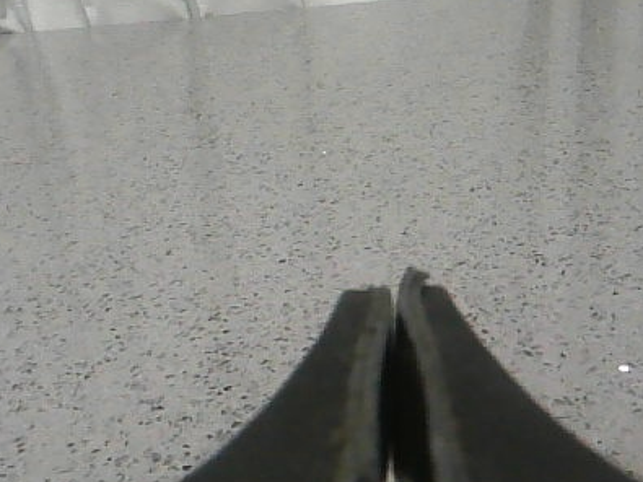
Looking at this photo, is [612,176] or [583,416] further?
[612,176]

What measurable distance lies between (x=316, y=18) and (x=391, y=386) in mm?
558

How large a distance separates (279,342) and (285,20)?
42.8 cm

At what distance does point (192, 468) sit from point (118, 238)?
0.140 m

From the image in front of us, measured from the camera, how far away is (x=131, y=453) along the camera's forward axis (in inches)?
9.17

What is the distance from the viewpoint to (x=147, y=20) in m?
0.678

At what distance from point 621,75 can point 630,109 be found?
0.172 ft

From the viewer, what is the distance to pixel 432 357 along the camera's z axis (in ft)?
0.316

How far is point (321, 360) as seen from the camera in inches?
3.83

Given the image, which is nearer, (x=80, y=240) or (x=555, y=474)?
(x=555, y=474)

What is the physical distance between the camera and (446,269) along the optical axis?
28.9 centimetres

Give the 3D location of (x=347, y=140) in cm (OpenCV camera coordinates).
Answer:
(1.3, -5.1, 40.6)

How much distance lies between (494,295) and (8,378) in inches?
6.24

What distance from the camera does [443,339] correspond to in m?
0.101

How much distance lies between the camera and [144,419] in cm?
24.4

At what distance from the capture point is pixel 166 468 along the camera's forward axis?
0.226 meters

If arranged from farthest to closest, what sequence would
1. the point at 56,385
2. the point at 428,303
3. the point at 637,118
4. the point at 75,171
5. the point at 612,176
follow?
1. the point at 75,171
2. the point at 637,118
3. the point at 612,176
4. the point at 56,385
5. the point at 428,303

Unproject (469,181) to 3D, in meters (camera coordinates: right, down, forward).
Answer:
(0.065, -0.026, 0.347)

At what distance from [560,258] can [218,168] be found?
7.13 inches

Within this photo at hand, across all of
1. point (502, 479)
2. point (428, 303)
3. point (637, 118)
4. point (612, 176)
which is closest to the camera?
point (502, 479)

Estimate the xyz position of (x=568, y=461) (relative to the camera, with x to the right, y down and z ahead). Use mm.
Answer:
(22, 20, 73)

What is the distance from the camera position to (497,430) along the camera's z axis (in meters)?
0.079

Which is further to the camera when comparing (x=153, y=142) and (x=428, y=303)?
(x=153, y=142)
